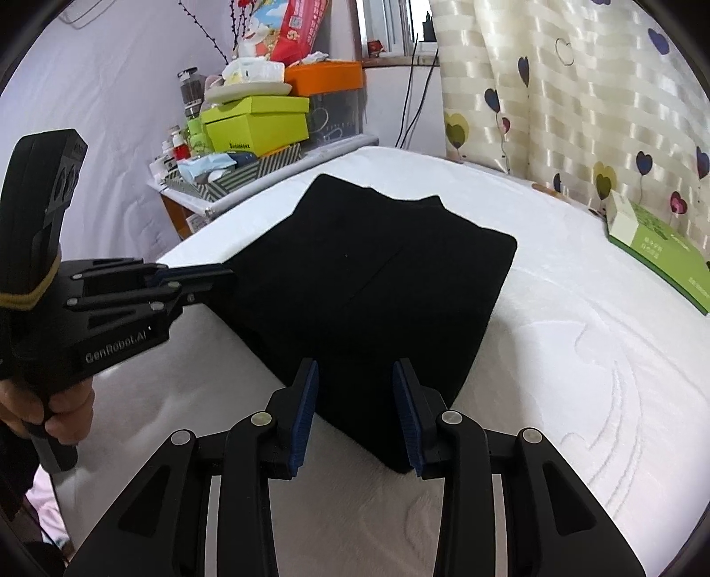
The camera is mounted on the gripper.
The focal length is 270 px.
depth reading for the spot at pixel (331, 392): 5.7 inches
depth difference (the spot at pixel (153, 105) farther than the spot at pixel (378, 251)): 16.5 inches
the spot at pixel (559, 294) camera distance: 7.6 inches
Distance (the spot at pixel (378, 251), the spot at pixel (556, 306)): 6.3 inches
the spot at pixel (349, 101) range from camera: 22.4 inches
